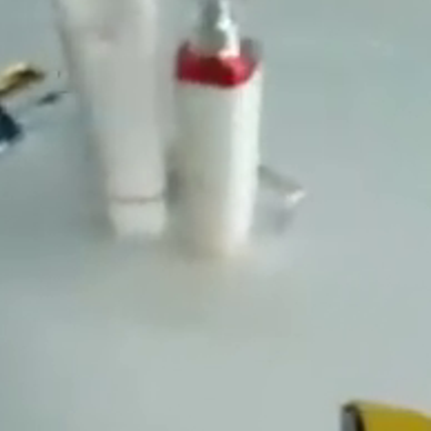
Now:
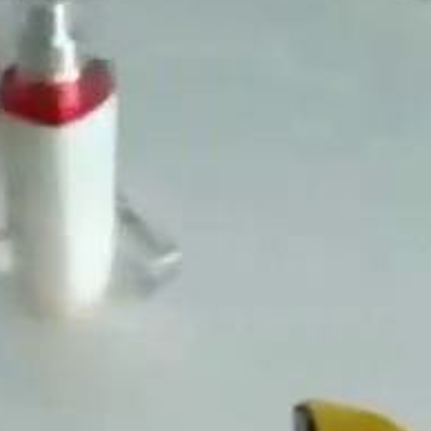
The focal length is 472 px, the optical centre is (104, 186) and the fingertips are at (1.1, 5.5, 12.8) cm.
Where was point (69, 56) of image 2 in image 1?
[232, 36]
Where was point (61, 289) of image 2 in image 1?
[222, 230]
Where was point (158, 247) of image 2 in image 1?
[286, 188]
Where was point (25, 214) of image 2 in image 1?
[195, 169]
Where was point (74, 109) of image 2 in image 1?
[238, 77]
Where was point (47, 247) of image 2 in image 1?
[212, 195]
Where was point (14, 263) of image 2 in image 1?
[168, 219]
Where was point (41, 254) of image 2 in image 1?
[205, 202]
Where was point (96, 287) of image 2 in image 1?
[245, 227]
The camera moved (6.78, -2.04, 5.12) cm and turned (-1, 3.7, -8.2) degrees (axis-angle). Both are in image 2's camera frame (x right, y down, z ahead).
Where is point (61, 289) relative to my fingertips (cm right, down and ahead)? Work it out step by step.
Same point in image 1: (222, 230)
Lens distortion: small
With the camera's turn undone = (222, 230) rotated by (1, -3.7, 8.2) degrees = (183, 235)
Shift in x = 183 − 61 = 122 px
Pixels from centre = 183 − 104 = 79 px
Depth = (focal length × move right − pixels from centre × move ahead) ÷ shift = (472 × 6.78 − 79 × 5.12) ÷ 122 = (3200.16 − 404.48) ÷ 122 = 2795.68 ÷ 122 = 22.9 cm
Right of the camera = (x − centre x) × depth ÷ focal length = (61 − 104) × 22.9 ÷ 472 = -2.1 cm
Down from the camera = (y − centre y) × depth ÷ focal length = (289 − 186) × 22.9 ÷ 472 = 5.0 cm
From the fingertips = (right, down, depth) − fingertips = (-2.1, 5.0, 22.9) − (1.1, 5.5, 12.8) = (-3.2, -0.5, 10.1) cm
Between the fingers? no
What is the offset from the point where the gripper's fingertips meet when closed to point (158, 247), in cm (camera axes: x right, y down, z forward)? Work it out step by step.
Same point in image 1: (286, 188)
Lens distortion: too large to triangulate
Depth ≈ 27.6 cm
Right of the camera = (x − centre x) × depth ÷ focal length = (158 − 104) × 27.6 ÷ 472 = 3.2 cm
Down from the camera = (y − centre y) × depth ÷ focal length = (247 − 186) × 27.6 ÷ 472 = 3.6 cm
From the fingertips = (right, down, depth) − fingertips = (3.2, 3.6, 27.6) − (1.1, 5.5, 12.8) = (2.1, -1.9, 14.8) cm
Between the fingers? no
